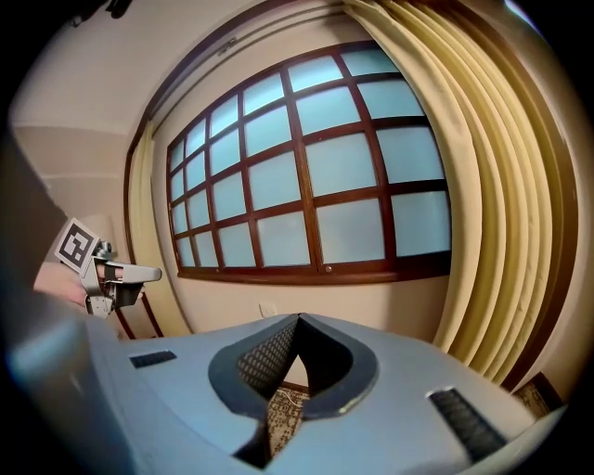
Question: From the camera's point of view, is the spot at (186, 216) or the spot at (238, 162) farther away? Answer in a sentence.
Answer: It's the spot at (186, 216).

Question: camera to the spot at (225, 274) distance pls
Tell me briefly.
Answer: Roughly 0.734 m.

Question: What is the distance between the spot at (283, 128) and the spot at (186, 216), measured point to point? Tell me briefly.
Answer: Looks like 0.837 m.

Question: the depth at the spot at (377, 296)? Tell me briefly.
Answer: Maybe 0.477 m.

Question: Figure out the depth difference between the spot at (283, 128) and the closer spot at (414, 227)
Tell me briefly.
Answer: Close to 0.100 m.

